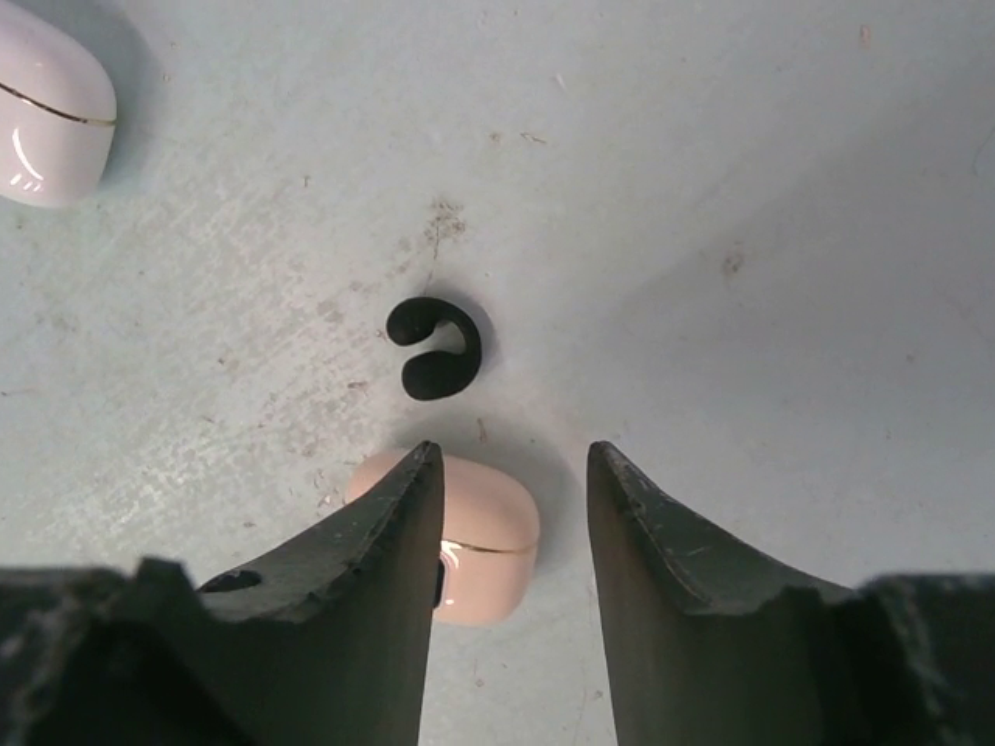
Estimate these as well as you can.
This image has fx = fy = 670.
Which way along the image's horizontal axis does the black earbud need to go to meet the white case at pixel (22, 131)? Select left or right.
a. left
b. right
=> a.
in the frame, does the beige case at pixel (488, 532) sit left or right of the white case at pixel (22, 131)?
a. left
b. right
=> b.
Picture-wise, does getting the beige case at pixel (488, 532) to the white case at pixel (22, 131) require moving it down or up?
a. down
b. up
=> b.
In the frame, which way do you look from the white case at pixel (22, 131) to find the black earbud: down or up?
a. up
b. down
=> b.
